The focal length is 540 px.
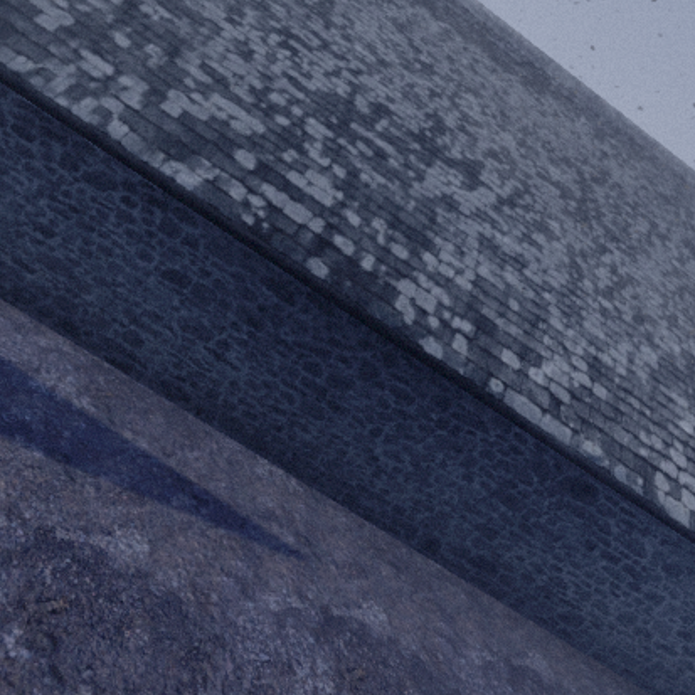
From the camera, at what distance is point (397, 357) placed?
26.4 feet

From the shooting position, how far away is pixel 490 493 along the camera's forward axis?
881 centimetres

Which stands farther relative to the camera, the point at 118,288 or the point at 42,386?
the point at 118,288

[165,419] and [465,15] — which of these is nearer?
[165,419]

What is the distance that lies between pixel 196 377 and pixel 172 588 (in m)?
3.34

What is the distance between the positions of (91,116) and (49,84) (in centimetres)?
66

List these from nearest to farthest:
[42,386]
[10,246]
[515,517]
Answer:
1. [42,386]
2. [10,246]
3. [515,517]

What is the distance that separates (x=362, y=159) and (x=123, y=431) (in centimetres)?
556

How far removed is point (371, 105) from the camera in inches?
371

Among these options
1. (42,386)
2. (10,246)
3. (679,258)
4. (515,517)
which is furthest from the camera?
(679,258)

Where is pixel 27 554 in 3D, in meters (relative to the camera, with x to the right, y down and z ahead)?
(-2.87, 1.84, 4.75)

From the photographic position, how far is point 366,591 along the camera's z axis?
7388 mm

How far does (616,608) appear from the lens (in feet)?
31.4

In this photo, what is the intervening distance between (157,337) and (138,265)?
1097 mm

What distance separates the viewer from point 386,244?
827 cm

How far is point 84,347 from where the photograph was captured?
7.90 meters

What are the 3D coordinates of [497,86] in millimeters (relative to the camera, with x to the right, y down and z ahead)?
(3193, -5635, 11542)

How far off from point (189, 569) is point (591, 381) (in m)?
6.88

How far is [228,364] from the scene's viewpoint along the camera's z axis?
26.3 ft

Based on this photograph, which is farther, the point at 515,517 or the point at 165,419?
the point at 515,517

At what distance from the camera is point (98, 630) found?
4613 millimetres

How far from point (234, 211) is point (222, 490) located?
379cm

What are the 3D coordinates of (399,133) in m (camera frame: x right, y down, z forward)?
(0.90, -3.80, 9.44)
